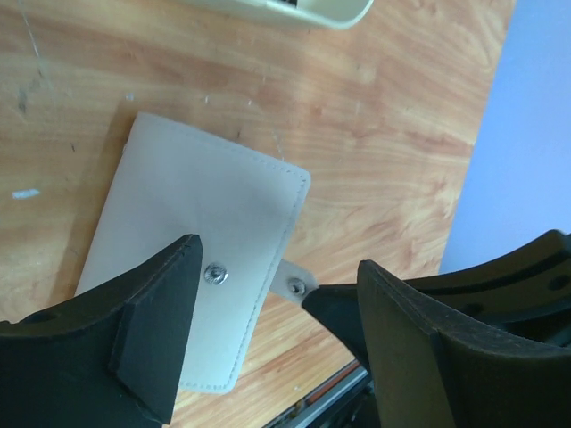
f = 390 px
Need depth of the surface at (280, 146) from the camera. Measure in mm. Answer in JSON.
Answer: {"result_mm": 238}
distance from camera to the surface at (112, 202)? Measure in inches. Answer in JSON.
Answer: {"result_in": 6.1}
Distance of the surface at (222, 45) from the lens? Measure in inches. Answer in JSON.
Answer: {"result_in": 7.3}
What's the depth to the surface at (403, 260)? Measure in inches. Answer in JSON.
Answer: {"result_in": 18.7}
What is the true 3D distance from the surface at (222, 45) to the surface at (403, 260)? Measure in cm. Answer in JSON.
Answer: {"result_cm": 36.7}
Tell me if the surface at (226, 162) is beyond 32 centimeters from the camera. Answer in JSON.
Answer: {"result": false}
